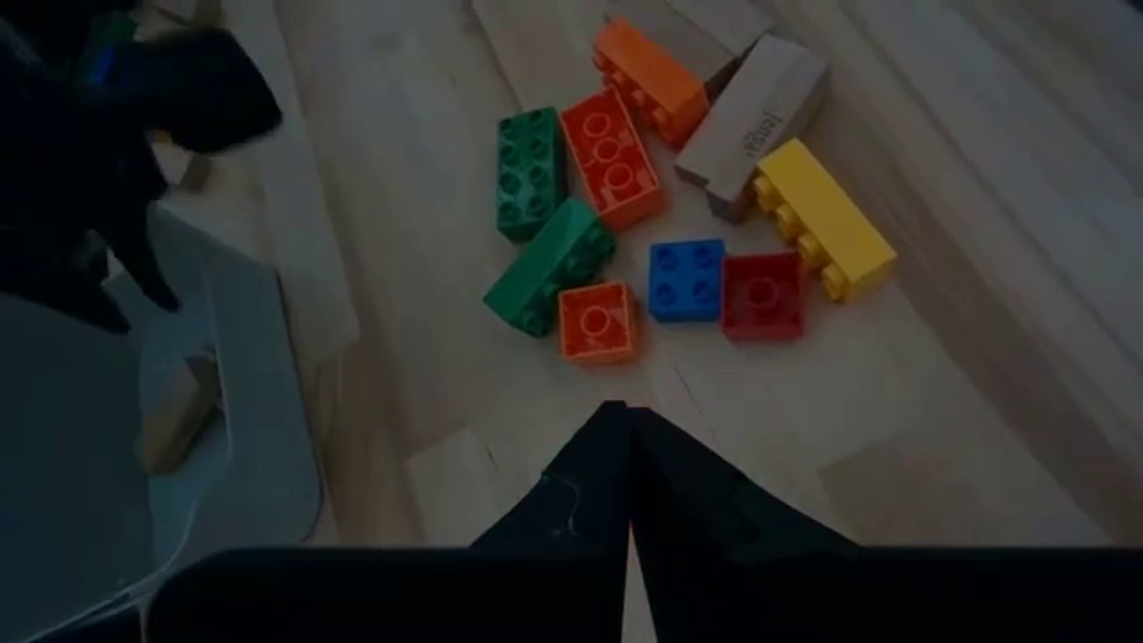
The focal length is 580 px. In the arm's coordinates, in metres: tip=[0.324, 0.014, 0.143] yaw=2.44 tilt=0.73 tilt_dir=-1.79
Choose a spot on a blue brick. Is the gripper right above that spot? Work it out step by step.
Blue brick: at (684, 292)
Where the gripper would land: (740, 457)
Error right in the image ≈ -0.016 m
Error up in the image ≈ 0.069 m
Image right, in the arm's axes = (cos(yaw), sin(yaw)) = (cos(2.44), sin(2.44)) = (-0.764, 0.645)
Image up, in the arm's axes = (-sin(yaw), cos(yaw)) = (-0.645, -0.764)
Move = error right × image right + error up × image up = -0.016 × (-0.764, 0.645) + 0.069 × (-0.645, -0.764) = (-0.032, -0.063) m
Goal = tip + move = (0.324, 0.014) + (-0.032, -0.063) = (0.292, -0.049) m
Length of the move = √((-0.032)² + (-0.063)²) = 0.071 m
Lined up (within 0.02 m)? 0.071 ≥ 0.02, so no
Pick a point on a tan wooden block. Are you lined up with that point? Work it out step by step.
Tan wooden block: at (768, 104)
Where the gripper would land: (740, 457)
Error right in the image ≈ 0.026 m
Error up in the image ≈ 0.152 m
Image right, in the arm's axes = (cos(yaw), sin(yaw)) = (cos(2.44), sin(2.44)) = (-0.764, 0.645)
Image up, in the arm's axes = (-sin(yaw), cos(yaw)) = (-0.645, -0.764)
Move = error right × image right + error up × image up = 0.026 × (-0.764, 0.645) + 0.152 × (-0.645, -0.764) = (-0.118, -0.099) m
Goal = tip + move = (0.324, 0.014) + (-0.118, -0.099) = (0.206, -0.085) m
Length of the move = √((-0.118)² + (-0.099)²) = 0.154 m
Lined up (within 0.02 m)? 0.154 ≥ 0.02, so no
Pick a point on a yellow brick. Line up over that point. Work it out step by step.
Yellow brick: at (824, 224)
Where the gripper would land: (740, 457)
Error right in the image ≈ 0.042 m
Error up in the image ≈ 0.087 m
Image right, in the arm's axes = (cos(yaw), sin(yaw)) = (cos(2.44), sin(2.44)) = (-0.764, 0.645)
Image up, in the arm's axes = (-sin(yaw), cos(yaw)) = (-0.645, -0.764)
Move = error right × image right + error up × image up = 0.042 × (-0.764, 0.645) + 0.087 × (-0.645, -0.764) = (-0.088, -0.039) m
Goal = tip + move = (0.324, 0.014) + (-0.088, -0.039) = (0.236, -0.025) m
Length of the move = √((-0.088)² + (-0.039)²) = 0.096 m
Lined up already (within 0.02 m)? 0.096 ≥ 0.02, so no
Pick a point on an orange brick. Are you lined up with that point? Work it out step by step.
Orange brick: at (661, 88)
Where the gripper would land: (740, 457)
Error right in the image ≈ -0.019 m
Error up in the image ≈ 0.166 m
Image right, in the arm's axes = (cos(yaw), sin(yaw)) = (cos(2.44), sin(2.44)) = (-0.764, 0.645)
Image up, in the arm's axes = (-sin(yaw), cos(yaw)) = (-0.645, -0.764)
Move = error right × image right + error up × image up = -0.019 × (-0.764, 0.645) + 0.166 × (-0.645, -0.764) = (-0.093, -0.139) m
Goal = tip + move = (0.324, 0.014) + (-0.093, -0.139) = (0.231, -0.125) m
Length of the move = √((-0.093)² + (-0.139)²) = 0.167 m
Lined up (within 0.02 m)? 0.167 ≥ 0.02, so no
